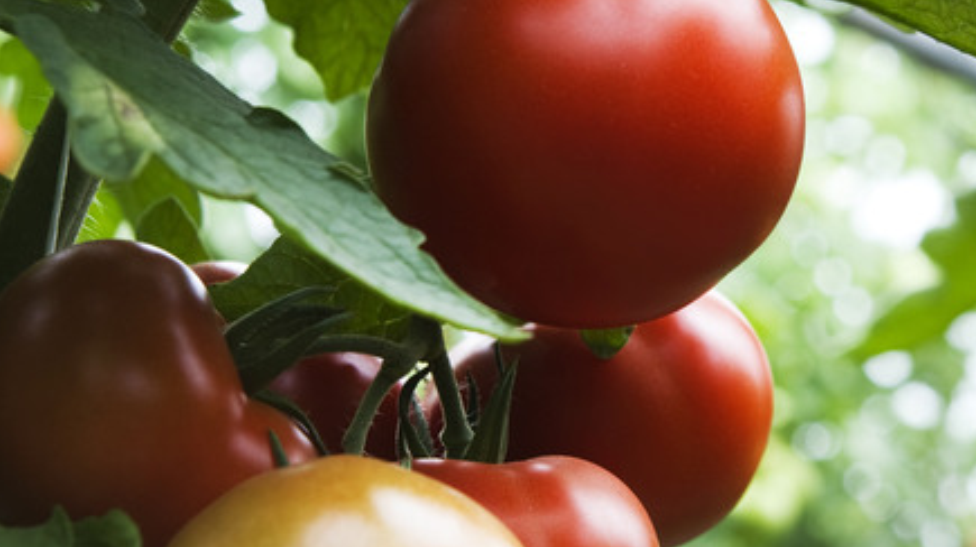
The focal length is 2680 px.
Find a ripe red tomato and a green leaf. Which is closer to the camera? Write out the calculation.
Ripe red tomato: at (588, 124), depth ≈ 44.2 cm
Green leaf: at (227, 151), depth ≈ 39.0 cm
Compare the depths: 39.0 < 44.2
Closer to the camera: green leaf
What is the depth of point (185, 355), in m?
0.426
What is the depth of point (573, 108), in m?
0.442
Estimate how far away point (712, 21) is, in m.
0.451
